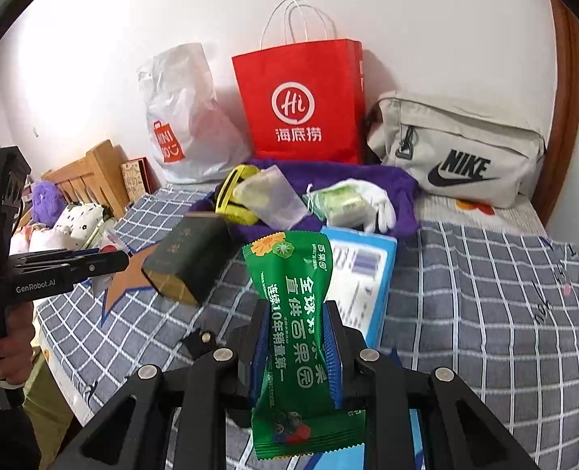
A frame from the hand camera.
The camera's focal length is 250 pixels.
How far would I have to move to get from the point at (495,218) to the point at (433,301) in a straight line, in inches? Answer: Straight line: 9.8 inches.
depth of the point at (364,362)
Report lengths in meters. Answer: The camera is 0.072 meters from the point at (364,362).
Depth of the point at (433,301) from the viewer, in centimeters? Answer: Estimated at 24.3 centimeters.
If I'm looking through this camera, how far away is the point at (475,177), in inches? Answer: The camera is 13.4 inches from the point at (475,177).
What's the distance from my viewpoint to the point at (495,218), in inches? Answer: Around 13.1 inches.
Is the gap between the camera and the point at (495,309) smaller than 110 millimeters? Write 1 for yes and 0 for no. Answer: 0
